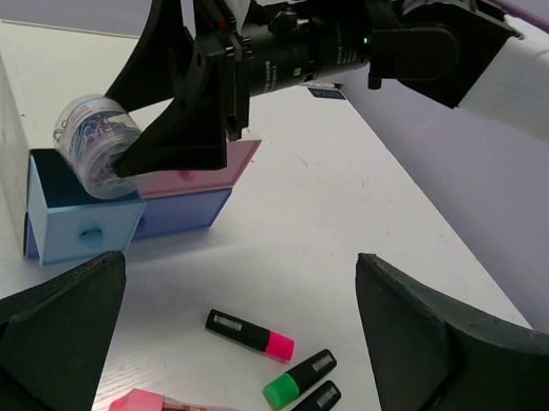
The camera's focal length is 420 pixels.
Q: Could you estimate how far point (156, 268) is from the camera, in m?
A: Roughly 0.475m from the viewpoint.
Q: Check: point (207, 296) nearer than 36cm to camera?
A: No
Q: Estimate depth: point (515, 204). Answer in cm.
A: About 79.5cm.
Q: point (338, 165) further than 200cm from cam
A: No
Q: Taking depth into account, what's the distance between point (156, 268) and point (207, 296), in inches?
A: Best guess: 2.7in.
